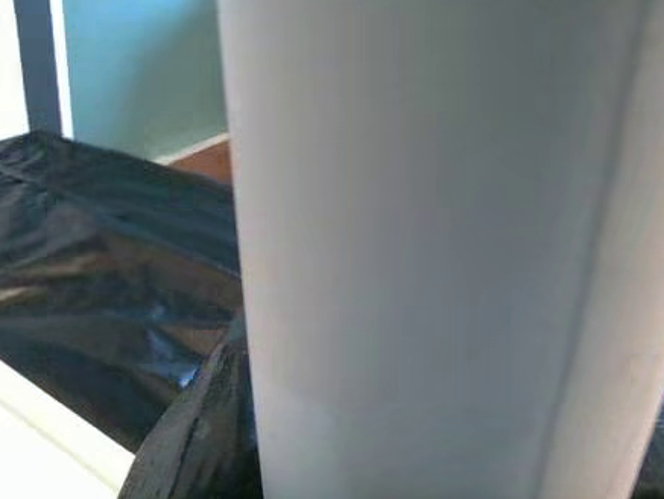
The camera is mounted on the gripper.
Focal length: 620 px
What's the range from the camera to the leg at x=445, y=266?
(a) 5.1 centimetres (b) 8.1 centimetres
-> a
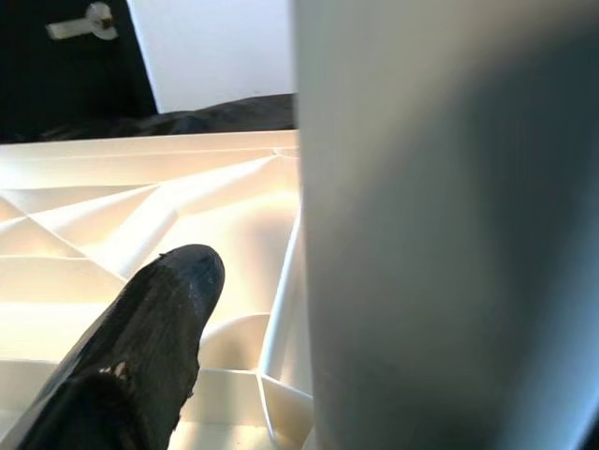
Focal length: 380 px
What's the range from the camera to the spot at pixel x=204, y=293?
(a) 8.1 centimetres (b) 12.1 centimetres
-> a
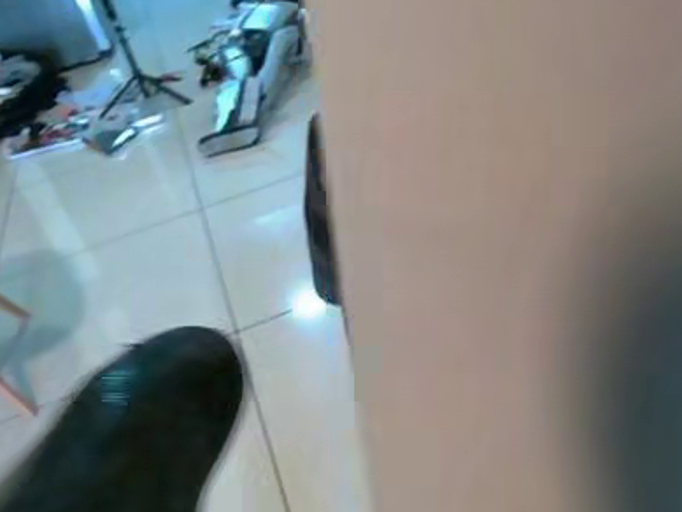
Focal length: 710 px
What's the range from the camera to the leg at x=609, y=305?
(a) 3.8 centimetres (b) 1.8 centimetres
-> a
